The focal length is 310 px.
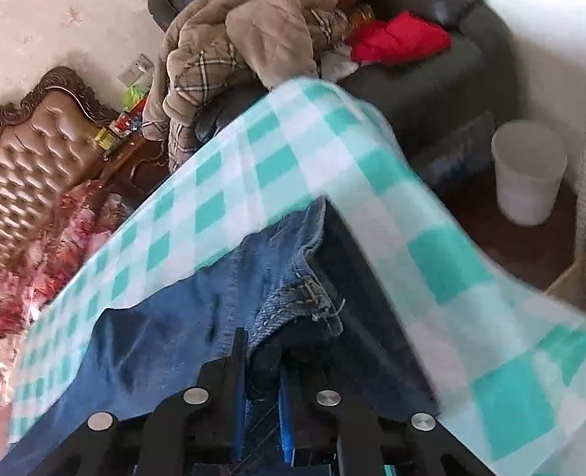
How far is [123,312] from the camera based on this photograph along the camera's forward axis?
0.358 metres

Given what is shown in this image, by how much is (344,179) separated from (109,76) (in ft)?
4.888

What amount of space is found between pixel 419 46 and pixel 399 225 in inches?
23.18

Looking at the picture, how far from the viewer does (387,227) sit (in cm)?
25.3

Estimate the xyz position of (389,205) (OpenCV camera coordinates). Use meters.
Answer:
(0.085, -0.029, 0.262)

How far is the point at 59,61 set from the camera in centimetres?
100.9

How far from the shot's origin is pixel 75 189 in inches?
51.37

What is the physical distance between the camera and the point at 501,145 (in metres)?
0.687

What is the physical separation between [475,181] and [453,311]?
879 mm

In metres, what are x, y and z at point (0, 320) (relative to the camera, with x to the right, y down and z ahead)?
(-1.633, 0.430, 1.096)

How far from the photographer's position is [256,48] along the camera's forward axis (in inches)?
24.15

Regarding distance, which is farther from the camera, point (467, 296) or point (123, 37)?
point (123, 37)

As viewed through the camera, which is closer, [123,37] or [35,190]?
[123,37]

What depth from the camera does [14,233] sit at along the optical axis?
1459 millimetres

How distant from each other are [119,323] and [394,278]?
1.102ft

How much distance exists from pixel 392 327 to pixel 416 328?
20mm

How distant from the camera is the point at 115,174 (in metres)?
1.098

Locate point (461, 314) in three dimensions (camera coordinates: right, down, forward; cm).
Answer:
(11.8, 5.0, 18.6)

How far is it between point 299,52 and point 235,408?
72.0cm

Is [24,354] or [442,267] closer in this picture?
[442,267]

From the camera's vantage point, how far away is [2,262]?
155.0 cm

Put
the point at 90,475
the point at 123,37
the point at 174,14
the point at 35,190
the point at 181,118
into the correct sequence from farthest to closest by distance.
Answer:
the point at 35,190 → the point at 123,37 → the point at 174,14 → the point at 181,118 → the point at 90,475

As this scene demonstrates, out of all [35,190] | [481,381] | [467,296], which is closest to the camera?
[481,381]
